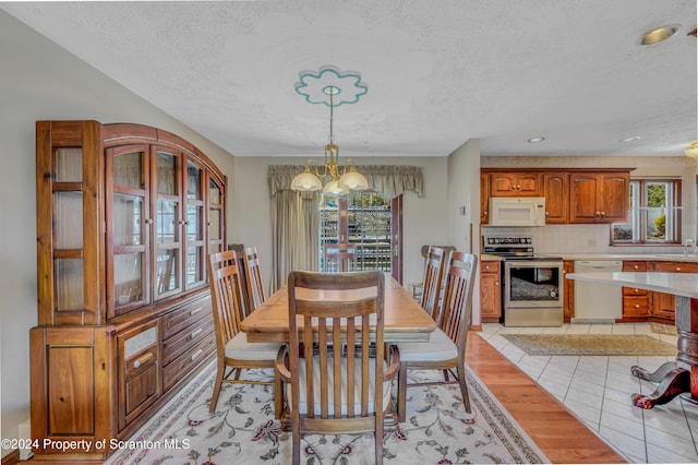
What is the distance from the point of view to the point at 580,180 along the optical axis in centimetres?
440

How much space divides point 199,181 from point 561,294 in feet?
15.1

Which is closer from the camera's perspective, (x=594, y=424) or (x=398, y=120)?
(x=594, y=424)

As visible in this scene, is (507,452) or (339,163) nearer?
(507,452)

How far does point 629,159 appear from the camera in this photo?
4723 millimetres

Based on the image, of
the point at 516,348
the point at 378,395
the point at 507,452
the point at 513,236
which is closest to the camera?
the point at 378,395

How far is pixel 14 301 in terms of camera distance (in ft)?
5.22

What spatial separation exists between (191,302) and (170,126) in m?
1.73

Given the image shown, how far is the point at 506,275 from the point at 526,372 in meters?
1.55

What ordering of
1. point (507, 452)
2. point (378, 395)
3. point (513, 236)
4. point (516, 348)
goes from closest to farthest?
1. point (378, 395)
2. point (507, 452)
3. point (516, 348)
4. point (513, 236)

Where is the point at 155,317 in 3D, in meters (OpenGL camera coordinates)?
(-1.34, -0.58, -2.11)

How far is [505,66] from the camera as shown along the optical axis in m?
2.02

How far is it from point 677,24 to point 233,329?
3218 millimetres

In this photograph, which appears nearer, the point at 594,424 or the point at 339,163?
the point at 594,424

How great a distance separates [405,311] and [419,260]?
283cm

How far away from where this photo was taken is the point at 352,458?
1664 mm

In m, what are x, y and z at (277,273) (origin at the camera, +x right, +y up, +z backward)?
(-1.06, -0.61, -4.52)

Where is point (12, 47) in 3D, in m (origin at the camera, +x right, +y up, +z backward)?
(-1.74, 0.96, -1.58)

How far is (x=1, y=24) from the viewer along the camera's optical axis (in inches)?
59.9

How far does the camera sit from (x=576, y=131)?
11.3ft

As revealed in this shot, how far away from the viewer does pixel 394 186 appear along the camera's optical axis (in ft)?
14.9

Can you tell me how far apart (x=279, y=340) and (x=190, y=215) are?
6.06 feet

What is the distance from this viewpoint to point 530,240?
4551 millimetres
